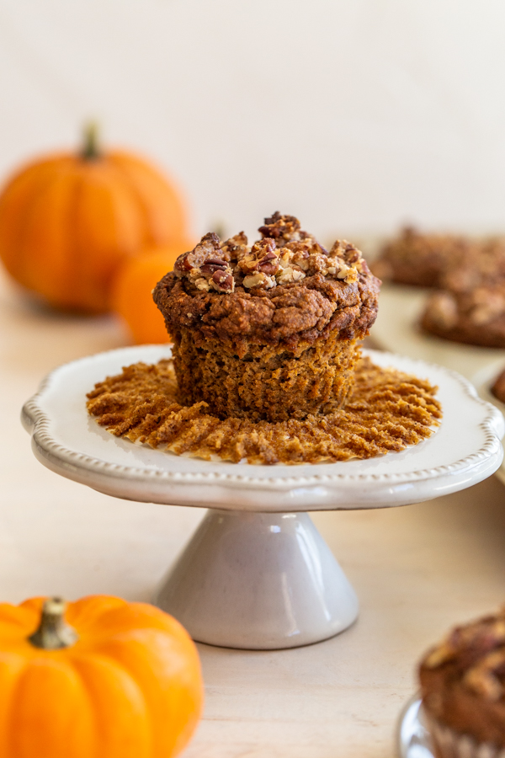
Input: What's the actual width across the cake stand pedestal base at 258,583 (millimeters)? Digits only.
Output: 62
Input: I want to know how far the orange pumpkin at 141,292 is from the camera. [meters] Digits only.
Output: 0.693
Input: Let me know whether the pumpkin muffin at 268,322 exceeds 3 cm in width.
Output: yes
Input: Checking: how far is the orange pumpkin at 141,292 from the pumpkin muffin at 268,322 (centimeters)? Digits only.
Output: 30.9
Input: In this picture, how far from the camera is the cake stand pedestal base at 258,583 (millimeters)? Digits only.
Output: 423
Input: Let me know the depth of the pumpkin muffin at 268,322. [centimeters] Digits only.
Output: 39.2
